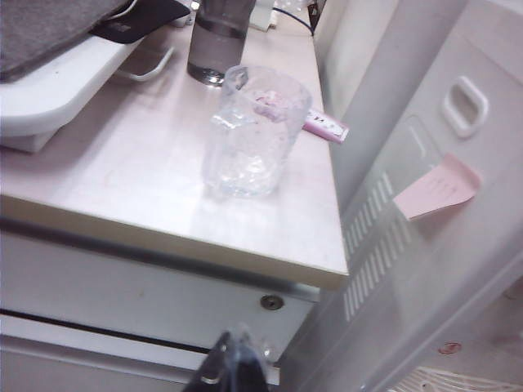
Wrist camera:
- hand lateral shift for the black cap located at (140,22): 143 millimeters to the left
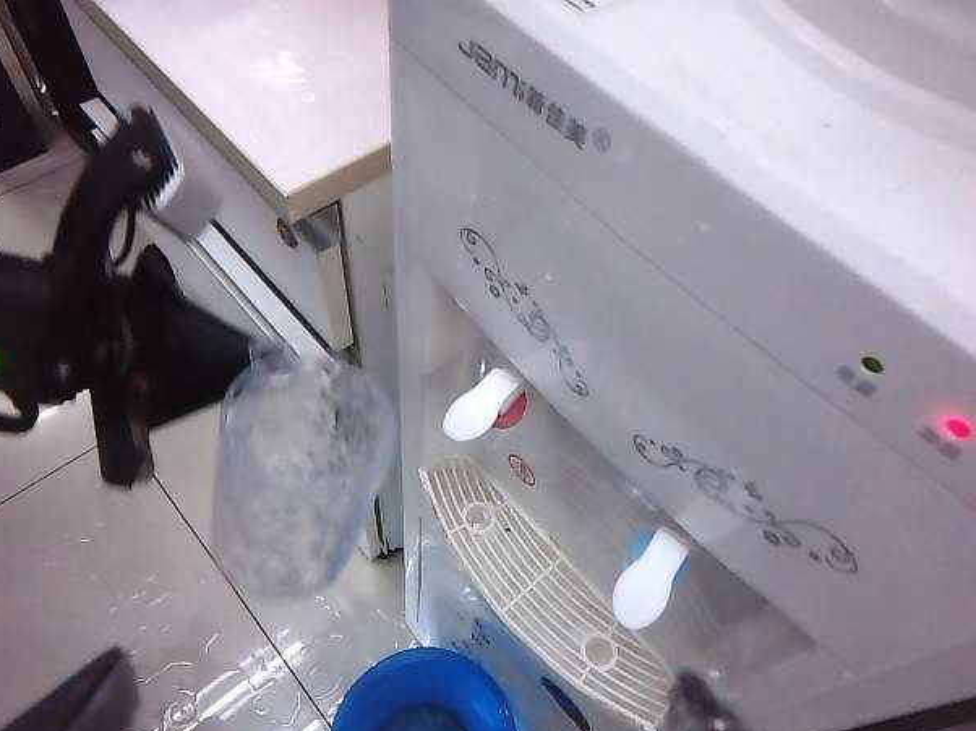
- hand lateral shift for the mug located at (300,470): 65 millimeters to the left
